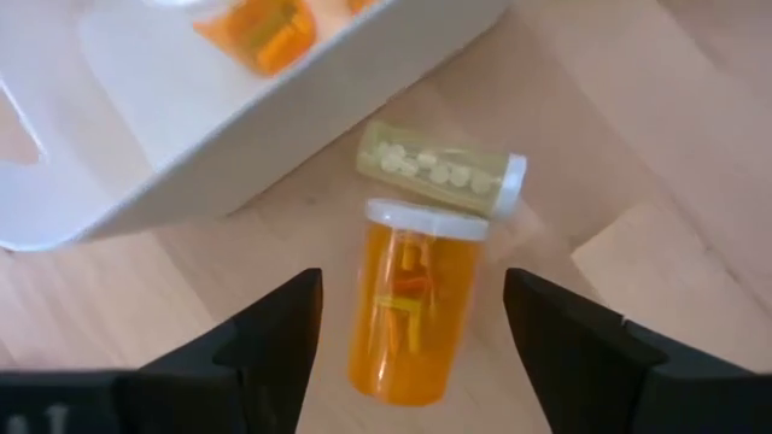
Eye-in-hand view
### If the robot picked up the white cap at (508, 198), which horizontal direction would it need to carry it to reach the yellow-orange bottle at (261, 30)?
[1] right
[2] left
[2]

### Relative to the yellow-orange bottle at (261, 30), is the translucent orange bottle at (425, 240) on the left or the right in the image?
[1] left
[2] right
[2]

### For the gripper to avoid the white cap at (508, 198), is the correct image-space direction down or up?
[1] down
[2] up
[1]

### Toward the translucent orange bottle at (425, 240) in the image: is the yellow-orange bottle at (261, 30) moved up or down?
[1] up
[2] down
[2]

